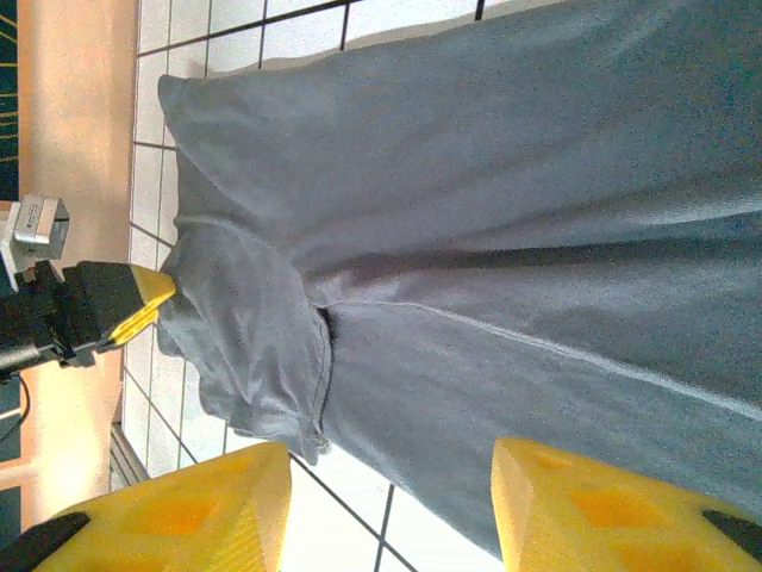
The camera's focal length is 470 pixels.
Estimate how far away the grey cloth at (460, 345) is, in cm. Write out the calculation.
Real size ≈ 23.1 cm
Opposite edges: (460, 29), (460, 529)
Size in pixels = 529 − 29 = 500 px
Distance = focal length × real size / size in pixels = 470 × 23.1 / 500 = 21.7 cm
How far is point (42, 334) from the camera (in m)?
0.322
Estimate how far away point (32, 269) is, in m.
0.340
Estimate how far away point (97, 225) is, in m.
0.622
